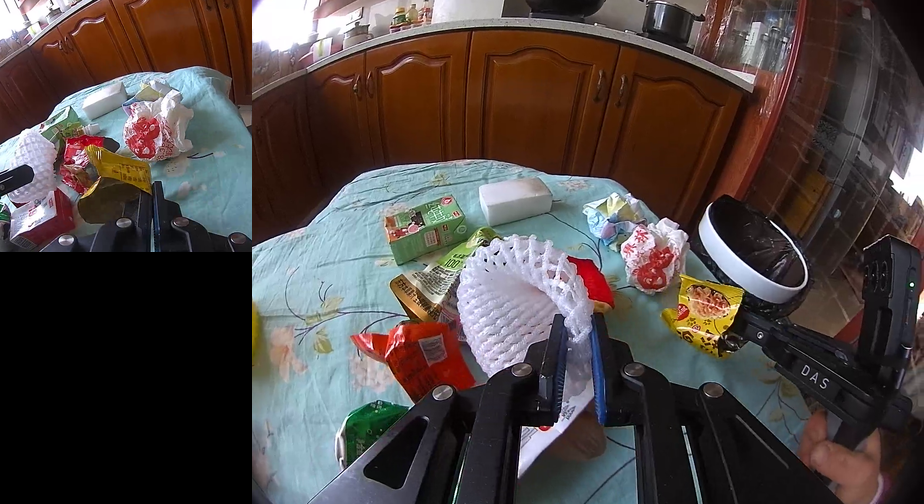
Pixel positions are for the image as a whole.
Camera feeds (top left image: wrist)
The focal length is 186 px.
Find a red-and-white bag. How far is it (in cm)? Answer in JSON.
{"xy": [157, 130], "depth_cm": 17.8}
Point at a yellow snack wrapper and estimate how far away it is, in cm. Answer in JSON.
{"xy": [124, 172], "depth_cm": 11.3}
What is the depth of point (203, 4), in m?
0.562
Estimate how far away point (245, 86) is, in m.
0.752
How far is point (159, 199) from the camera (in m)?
0.101
